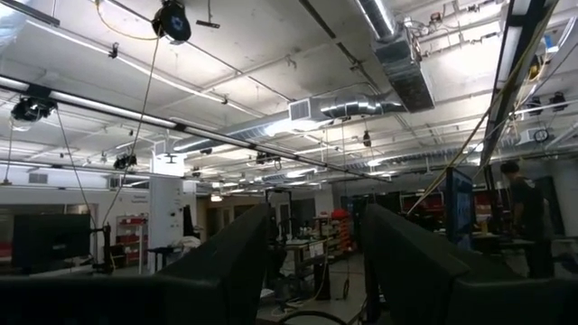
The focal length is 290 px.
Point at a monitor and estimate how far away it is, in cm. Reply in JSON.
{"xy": [51, 238], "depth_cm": 252.7}
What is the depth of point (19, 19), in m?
1.900
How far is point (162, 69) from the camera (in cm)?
321.3
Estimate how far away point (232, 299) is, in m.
0.064
